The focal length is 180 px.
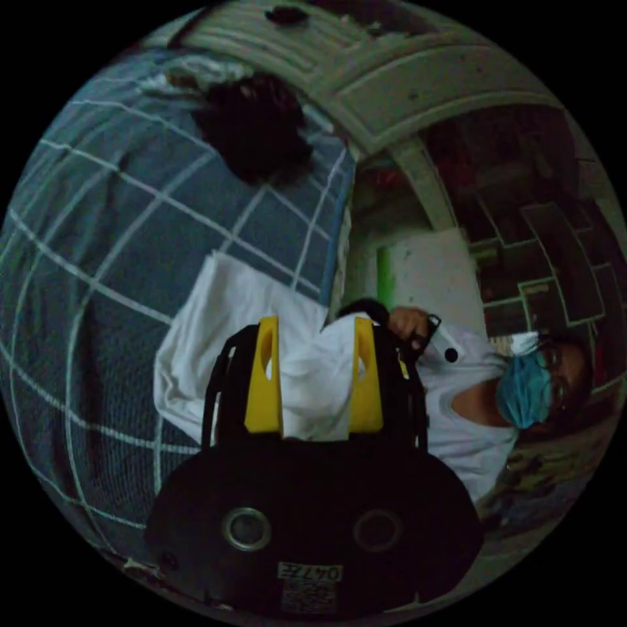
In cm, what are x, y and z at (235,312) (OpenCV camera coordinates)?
(-14.1, -1.1, 30.6)

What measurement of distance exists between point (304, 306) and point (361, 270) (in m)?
1.741

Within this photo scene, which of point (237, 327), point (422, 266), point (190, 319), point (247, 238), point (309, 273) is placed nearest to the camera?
point (190, 319)

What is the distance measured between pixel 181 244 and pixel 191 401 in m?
0.274

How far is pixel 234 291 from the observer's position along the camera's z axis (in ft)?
1.012

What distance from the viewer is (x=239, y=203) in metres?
0.367

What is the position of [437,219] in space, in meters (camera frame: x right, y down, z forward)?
(1.112, -0.904, 1.321)

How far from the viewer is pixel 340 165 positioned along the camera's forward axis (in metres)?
0.696

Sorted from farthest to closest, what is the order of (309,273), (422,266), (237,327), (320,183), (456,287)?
(422,266) → (456,287) → (320,183) → (309,273) → (237,327)

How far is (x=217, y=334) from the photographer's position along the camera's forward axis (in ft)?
0.907

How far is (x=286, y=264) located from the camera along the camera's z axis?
17.34 inches

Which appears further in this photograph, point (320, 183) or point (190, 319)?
point (320, 183)

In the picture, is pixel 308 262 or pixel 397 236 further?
pixel 397 236

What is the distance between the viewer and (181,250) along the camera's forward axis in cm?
27.1

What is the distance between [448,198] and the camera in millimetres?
1077

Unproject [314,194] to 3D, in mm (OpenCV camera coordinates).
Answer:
(-4, -446, 573)

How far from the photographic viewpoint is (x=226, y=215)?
0.342 metres

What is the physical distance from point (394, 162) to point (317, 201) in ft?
3.078

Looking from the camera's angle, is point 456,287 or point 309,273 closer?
point 309,273

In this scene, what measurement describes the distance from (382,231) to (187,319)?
2225 mm

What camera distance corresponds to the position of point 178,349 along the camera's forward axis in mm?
228

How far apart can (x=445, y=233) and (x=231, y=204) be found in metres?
1.873

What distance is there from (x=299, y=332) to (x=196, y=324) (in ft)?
0.689
